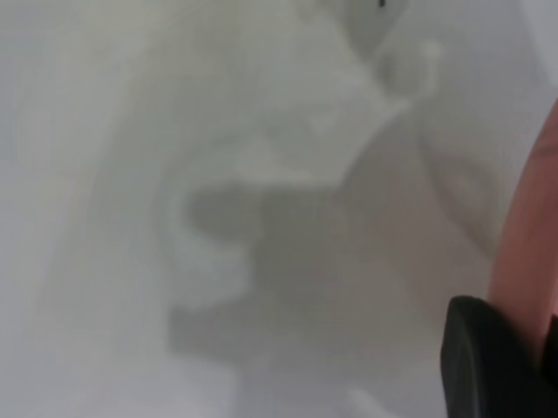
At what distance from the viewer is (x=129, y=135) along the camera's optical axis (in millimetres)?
297

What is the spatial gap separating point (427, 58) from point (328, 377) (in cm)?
19.0

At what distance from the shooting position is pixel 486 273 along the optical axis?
30.9cm

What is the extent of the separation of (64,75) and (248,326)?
0.565ft

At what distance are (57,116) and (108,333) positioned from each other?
12.3 centimetres

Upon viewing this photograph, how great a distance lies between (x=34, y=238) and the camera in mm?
295

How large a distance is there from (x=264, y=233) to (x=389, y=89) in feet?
0.356

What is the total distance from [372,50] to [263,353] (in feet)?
0.599

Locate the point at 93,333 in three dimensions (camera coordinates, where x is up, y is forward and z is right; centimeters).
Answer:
(-6.6, 29.8, -10.6)

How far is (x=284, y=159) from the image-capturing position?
30.2cm

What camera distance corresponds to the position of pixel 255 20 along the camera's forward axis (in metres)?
0.300

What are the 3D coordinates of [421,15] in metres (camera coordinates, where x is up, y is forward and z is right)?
(0.113, 0.304, 0.077)

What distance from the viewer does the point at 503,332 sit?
10.8 cm

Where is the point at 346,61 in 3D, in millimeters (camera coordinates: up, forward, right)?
(87, 303, 35)

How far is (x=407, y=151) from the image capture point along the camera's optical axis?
30.5cm

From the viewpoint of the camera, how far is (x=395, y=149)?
1.000ft

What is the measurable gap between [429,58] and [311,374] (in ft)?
0.628

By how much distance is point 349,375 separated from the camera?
306 mm
